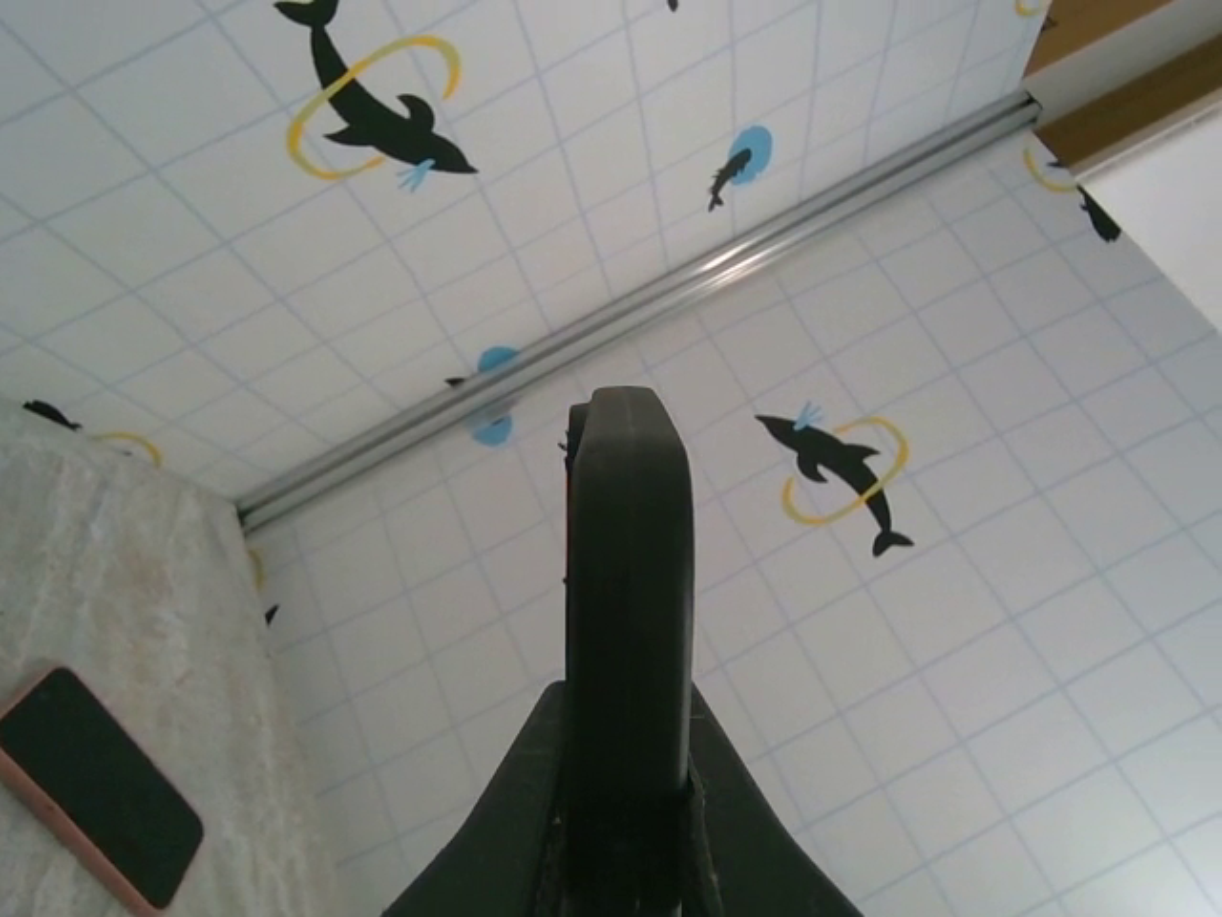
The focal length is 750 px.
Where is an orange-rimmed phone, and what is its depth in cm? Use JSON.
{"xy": [79, 772], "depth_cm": 41.7}
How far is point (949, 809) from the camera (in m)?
0.619
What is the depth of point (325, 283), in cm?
60.2
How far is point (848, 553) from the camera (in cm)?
70.2
